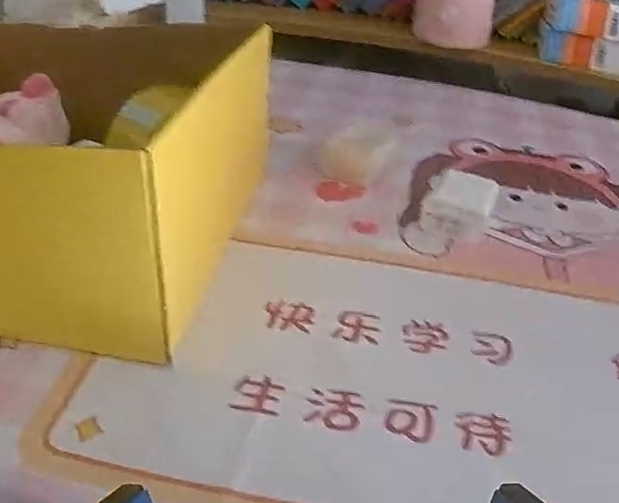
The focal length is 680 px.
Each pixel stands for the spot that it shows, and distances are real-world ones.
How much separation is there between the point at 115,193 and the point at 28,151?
0.045m

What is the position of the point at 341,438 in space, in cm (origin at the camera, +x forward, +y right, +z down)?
(31.0, 1.5, 8.6)

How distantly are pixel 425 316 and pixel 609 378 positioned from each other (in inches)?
4.37

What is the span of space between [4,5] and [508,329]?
572 millimetres

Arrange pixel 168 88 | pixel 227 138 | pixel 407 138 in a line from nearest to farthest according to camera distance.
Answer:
pixel 227 138, pixel 168 88, pixel 407 138

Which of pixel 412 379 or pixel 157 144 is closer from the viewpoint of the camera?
pixel 157 144

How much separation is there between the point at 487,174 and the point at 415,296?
0.621 ft

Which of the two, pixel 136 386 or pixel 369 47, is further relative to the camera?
pixel 369 47

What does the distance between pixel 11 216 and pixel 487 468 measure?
0.824ft

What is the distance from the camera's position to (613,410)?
0.331m

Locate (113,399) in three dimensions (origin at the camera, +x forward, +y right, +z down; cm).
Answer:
(32.2, -9.6, 7.1)

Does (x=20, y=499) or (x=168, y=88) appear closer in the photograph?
(x=20, y=499)

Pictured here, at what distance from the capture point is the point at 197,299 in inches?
15.11

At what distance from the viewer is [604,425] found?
321mm

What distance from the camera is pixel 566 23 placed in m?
0.685

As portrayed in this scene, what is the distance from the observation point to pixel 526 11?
0.739m

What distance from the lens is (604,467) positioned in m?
0.299

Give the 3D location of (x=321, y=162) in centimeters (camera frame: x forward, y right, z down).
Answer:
(52.7, 0.9, -6.9)

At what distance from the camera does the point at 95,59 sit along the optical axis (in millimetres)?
480

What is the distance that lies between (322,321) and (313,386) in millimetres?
52

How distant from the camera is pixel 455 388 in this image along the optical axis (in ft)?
1.118

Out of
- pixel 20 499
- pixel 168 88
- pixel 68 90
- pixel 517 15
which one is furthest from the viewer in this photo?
pixel 517 15

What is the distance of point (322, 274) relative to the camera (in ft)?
1.372
